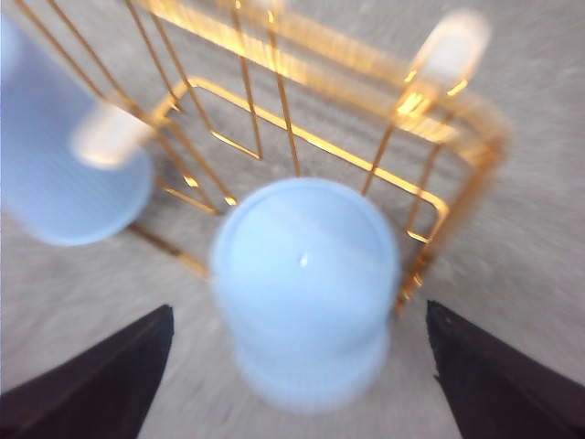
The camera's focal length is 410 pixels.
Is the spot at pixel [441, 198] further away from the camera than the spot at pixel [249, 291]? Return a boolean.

true

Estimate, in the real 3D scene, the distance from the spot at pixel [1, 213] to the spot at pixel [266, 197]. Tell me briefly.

It comes to 25.0 centimeters.

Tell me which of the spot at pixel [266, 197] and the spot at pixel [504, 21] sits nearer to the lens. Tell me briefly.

The spot at pixel [266, 197] is in front.

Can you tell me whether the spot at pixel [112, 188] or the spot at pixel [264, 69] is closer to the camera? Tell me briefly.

Going with the spot at pixel [112, 188].

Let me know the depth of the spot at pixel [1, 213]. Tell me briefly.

Around 30.7 centimeters.

